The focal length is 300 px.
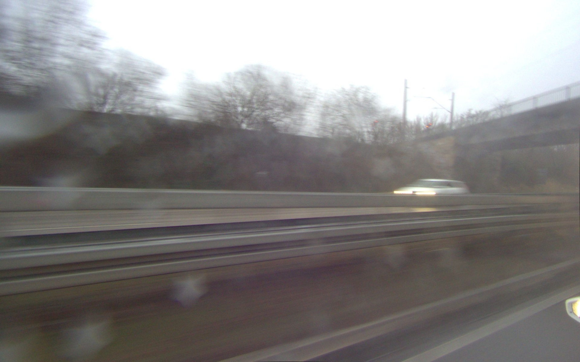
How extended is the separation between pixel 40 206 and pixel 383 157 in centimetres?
3241

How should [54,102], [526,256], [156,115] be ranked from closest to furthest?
[526,256] < [54,102] < [156,115]

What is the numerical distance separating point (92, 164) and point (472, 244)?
1844cm

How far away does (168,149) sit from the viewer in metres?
21.2

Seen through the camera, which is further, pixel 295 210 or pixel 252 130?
pixel 252 130

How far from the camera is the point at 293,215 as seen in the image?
4.42 meters

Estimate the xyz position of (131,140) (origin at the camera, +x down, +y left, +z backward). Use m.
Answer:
(-2.75, 10.66, -19.72)

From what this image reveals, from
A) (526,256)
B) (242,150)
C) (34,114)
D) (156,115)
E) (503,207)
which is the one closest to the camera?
(526,256)

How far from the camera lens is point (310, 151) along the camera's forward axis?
24904 mm

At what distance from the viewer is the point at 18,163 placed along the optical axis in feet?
53.1

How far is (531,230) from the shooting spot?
795 cm

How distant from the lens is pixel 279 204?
3714 mm

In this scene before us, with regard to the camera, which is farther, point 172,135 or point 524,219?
point 172,135

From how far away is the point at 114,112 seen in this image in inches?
745

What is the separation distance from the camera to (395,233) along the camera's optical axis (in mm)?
4485

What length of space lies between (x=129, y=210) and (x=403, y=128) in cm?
3352

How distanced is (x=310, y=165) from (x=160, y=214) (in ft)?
82.3

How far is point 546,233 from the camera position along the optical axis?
27.0ft

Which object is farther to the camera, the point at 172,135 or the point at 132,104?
the point at 172,135

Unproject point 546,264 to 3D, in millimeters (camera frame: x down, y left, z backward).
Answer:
(1410, -4592, -5371)

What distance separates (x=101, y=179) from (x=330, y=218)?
1773 centimetres

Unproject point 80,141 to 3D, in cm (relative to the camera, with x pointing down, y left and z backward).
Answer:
(-226, 1183, -1658)

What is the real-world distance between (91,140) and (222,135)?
761cm
